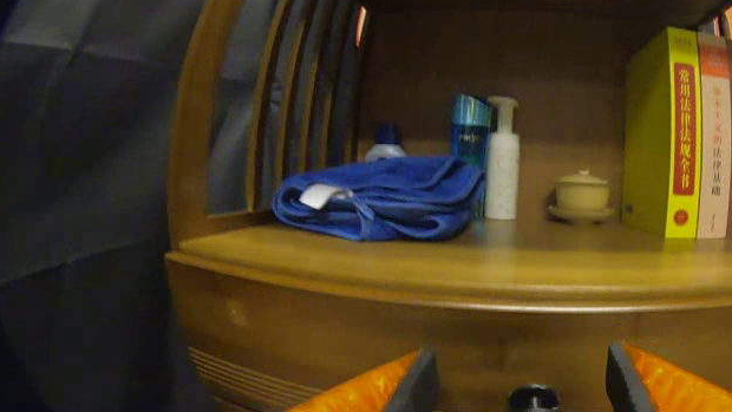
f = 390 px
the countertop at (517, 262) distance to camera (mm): 255
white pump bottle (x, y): (502, 162)
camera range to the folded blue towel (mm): 339
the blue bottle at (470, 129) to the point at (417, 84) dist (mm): 153
